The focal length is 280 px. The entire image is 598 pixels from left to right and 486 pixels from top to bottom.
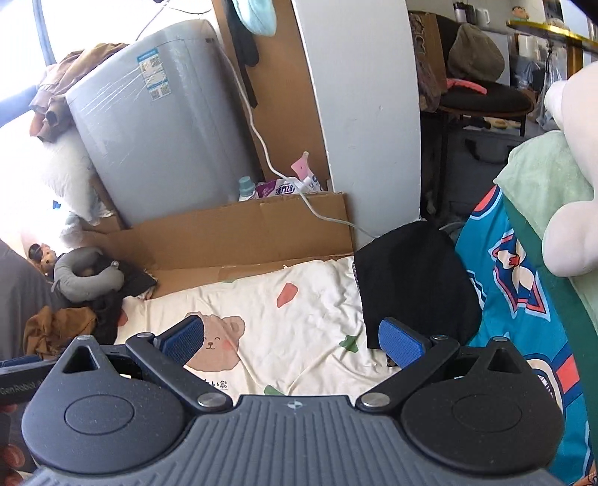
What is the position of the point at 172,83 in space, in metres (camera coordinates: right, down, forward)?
(-0.329, -0.451, 0.592)

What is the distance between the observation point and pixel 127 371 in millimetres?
76

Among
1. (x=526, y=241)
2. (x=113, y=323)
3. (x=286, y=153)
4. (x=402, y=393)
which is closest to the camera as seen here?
(x=402, y=393)

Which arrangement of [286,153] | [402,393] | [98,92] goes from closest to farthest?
[402,393]
[98,92]
[286,153]

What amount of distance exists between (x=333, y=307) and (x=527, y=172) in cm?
53.3

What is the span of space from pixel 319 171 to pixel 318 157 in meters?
0.053

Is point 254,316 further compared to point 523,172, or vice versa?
point 254,316

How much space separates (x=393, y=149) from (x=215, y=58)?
688 millimetres

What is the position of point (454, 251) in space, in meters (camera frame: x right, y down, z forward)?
(0.394, -0.002, 0.611)

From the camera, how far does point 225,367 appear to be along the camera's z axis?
0.627 metres

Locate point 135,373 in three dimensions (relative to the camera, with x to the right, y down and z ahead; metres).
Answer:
(-0.054, 0.041, 0.076)

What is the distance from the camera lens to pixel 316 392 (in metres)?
0.538

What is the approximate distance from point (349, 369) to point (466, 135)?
77.2 cm

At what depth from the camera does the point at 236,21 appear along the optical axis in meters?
0.619

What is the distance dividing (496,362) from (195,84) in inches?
33.42

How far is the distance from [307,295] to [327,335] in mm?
141

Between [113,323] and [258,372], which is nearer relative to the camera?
[258,372]

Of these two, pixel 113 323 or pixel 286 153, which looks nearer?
pixel 113 323

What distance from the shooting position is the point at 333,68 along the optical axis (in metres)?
0.497

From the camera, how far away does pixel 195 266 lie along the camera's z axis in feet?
3.178

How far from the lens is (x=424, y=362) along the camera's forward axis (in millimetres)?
72

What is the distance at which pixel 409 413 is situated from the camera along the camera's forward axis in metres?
0.049

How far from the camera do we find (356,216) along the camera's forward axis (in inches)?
29.42
